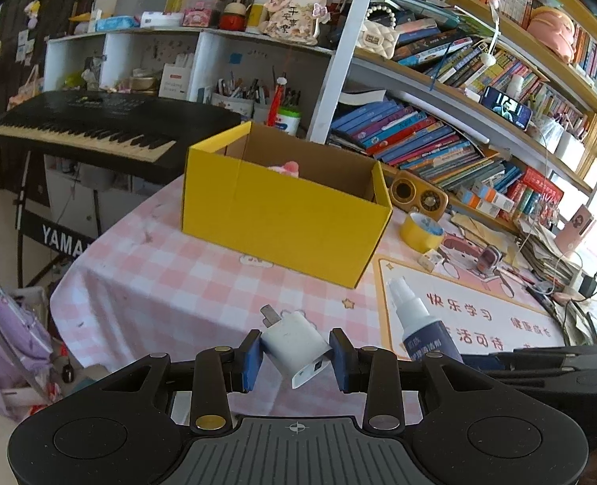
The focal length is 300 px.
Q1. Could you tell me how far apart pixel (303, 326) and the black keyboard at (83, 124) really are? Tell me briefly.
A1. Roughly 81.8 cm.

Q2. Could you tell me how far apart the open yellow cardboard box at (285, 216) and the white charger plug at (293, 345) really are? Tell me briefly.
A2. Roughly 21.4 cm.

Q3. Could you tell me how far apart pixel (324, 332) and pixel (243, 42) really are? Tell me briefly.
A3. Roughly 102.6 cm.

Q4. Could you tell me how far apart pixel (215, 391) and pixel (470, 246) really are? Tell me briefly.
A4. Roughly 70.7 cm.

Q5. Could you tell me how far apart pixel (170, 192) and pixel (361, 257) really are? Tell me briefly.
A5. Roughly 31.5 cm.

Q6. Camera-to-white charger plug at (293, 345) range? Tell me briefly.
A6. Somewhere near 13.1 cm.

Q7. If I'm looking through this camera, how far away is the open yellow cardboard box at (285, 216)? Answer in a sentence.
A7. The depth is 33.1 cm.

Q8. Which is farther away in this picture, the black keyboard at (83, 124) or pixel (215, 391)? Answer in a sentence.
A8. That would be the black keyboard at (83, 124).

